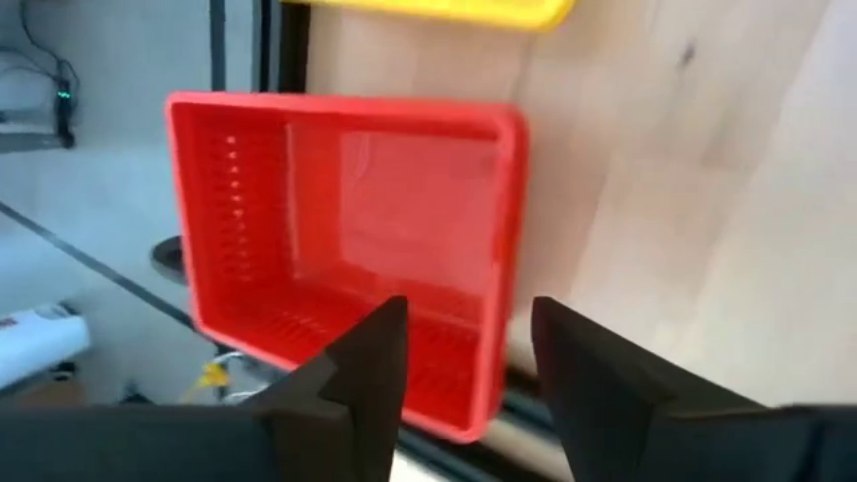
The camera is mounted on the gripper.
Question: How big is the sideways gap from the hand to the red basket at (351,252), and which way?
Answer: Left: 55 millimeters.

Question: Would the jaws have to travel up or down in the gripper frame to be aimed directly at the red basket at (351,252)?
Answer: Down.

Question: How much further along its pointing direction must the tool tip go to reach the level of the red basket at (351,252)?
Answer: 127 millimeters.

